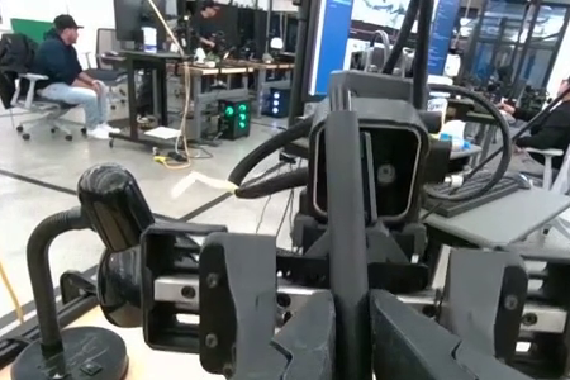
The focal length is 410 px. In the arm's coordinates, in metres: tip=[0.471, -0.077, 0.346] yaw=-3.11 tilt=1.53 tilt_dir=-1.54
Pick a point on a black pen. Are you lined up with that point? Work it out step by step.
Black pen: at (343, 253)
Going straight down, the gripper lands at: (347, 303)
Offset right in the image ≈ -0.003 m
Offset up in the image ≈ 0.003 m
Image right, in the arm's axes = (cos(yaw), sin(yaw)) = (cos(-3.11), sin(-3.11)) = (-1.000, -0.032)
Image up, in the arm's axes = (-sin(yaw), cos(yaw)) = (0.032, -1.000)
Move = offset right * image right + offset up * image up = -0.003 * (-1.000, -0.032) + 0.003 * (0.032, -1.000) = (0.003, -0.003) m
Goal = tip + move = (0.471, -0.077) + (0.003, -0.003) = (0.474, -0.080) m
Distance to move = sqrt(0.003^2 + (-0.003)^2) = 0.004 m
Lined up (within 0.02 m)? 0.004 < 0.02, so yes
